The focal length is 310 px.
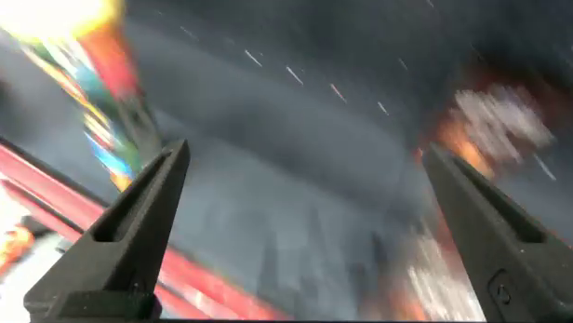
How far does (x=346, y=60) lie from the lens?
44.2cm

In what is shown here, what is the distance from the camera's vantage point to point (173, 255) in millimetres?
318

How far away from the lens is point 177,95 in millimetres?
461

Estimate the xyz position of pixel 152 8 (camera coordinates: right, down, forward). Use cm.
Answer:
(-22.7, -25.8, 50.9)

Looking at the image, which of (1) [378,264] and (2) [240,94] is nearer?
(1) [378,264]

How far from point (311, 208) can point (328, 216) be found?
0.076 ft

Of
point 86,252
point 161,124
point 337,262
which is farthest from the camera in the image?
point 161,124

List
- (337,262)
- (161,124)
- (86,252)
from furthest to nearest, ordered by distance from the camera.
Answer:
(161,124), (337,262), (86,252)

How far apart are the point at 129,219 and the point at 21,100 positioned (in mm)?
464

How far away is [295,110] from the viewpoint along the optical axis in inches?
18.41

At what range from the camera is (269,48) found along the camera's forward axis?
1.555 feet

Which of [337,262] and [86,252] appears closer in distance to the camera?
[86,252]

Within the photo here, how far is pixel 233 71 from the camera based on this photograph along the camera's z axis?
20.10 inches

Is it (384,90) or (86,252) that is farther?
(384,90)

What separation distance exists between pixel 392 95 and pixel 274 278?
31.0cm

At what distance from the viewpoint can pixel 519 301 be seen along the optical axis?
0.071 meters

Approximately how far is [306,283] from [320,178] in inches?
5.31

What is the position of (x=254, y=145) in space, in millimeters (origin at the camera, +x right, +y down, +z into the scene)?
(-44, -22, 417)

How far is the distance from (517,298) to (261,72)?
48.5cm

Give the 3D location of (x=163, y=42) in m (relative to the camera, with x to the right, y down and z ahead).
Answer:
(-0.220, -0.213, 0.539)

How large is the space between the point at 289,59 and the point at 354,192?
0.766 feet

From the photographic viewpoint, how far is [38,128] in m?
0.386

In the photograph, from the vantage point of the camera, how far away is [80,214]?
0.331m
